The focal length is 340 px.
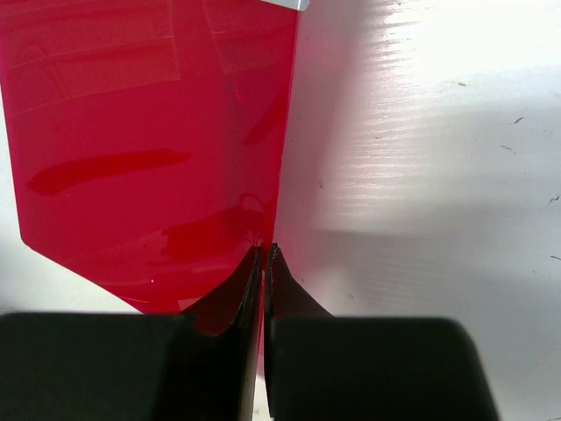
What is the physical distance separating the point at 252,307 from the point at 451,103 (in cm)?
12.1

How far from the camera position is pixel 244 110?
17.3cm

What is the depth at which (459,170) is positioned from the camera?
6.01 inches

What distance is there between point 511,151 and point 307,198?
0.311ft

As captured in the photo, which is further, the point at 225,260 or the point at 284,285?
the point at 225,260

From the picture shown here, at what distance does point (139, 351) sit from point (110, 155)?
211mm

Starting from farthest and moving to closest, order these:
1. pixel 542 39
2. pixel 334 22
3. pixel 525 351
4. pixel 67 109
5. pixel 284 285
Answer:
1. pixel 67 109
2. pixel 525 351
3. pixel 334 22
4. pixel 542 39
5. pixel 284 285

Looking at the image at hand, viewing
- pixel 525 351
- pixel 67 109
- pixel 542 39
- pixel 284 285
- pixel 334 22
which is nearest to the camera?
pixel 284 285

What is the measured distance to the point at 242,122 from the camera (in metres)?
0.175

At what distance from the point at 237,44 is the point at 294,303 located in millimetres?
130

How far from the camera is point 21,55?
0.693 feet

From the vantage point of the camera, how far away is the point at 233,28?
15.9cm

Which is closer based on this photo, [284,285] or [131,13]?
[284,285]

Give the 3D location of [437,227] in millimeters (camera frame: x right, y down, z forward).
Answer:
(76, 6, 165)

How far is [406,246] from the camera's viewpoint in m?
0.174

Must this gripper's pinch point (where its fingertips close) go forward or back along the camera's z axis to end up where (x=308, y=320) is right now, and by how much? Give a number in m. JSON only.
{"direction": "back", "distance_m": 0.116}

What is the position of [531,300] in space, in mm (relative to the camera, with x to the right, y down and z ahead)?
(119, 40, 161)

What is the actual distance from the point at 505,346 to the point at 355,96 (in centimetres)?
14.6

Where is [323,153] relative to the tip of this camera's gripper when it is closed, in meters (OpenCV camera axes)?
(0.028, -0.048, 0.024)

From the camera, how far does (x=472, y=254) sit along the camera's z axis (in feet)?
0.536

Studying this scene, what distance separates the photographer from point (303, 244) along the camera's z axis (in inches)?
7.71

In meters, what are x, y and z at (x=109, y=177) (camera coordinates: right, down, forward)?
(-0.112, -0.025, 0.222)

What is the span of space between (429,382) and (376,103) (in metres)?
0.145

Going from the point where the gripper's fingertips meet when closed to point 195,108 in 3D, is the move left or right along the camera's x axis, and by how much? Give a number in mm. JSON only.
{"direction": "left", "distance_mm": 39}

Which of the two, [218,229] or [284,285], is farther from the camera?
[218,229]

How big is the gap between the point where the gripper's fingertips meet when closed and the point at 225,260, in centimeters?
7.0

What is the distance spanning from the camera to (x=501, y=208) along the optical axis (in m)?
0.152
